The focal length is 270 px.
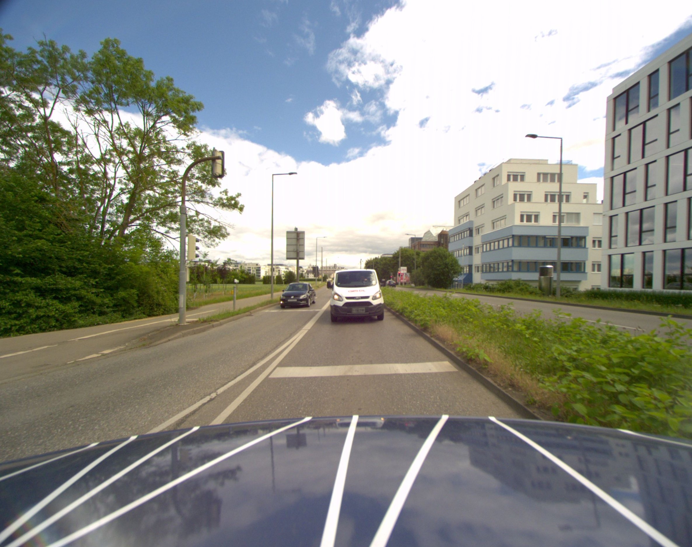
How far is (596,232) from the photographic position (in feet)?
127

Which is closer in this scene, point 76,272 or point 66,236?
point 66,236

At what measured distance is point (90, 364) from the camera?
18.7ft

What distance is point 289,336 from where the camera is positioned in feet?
26.5

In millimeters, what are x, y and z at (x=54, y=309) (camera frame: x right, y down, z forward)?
(-9884, 1258, 9421)

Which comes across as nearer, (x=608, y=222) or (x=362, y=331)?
(x=362, y=331)

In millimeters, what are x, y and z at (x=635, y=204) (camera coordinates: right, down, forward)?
(23812, -5626, 20970)

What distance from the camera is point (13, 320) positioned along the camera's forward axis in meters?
8.62

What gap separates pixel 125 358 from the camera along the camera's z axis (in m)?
6.10

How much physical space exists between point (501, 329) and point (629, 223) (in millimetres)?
26691

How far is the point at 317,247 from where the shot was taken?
178 feet

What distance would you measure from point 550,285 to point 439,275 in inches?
490

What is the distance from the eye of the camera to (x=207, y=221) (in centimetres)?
1924

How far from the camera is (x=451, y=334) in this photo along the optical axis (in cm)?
635

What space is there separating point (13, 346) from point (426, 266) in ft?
126

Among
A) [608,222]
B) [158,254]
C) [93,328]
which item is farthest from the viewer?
[608,222]

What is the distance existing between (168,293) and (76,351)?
8578mm

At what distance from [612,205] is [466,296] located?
15.6 m

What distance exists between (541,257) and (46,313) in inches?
1898

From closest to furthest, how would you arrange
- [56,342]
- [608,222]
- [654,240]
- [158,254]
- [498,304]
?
[56,342] → [498,304] → [158,254] → [654,240] → [608,222]

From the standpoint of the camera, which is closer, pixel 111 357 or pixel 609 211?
pixel 111 357

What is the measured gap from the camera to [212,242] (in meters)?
19.9

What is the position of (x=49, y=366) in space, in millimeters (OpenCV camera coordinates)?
(-6033, 1909, 5621)
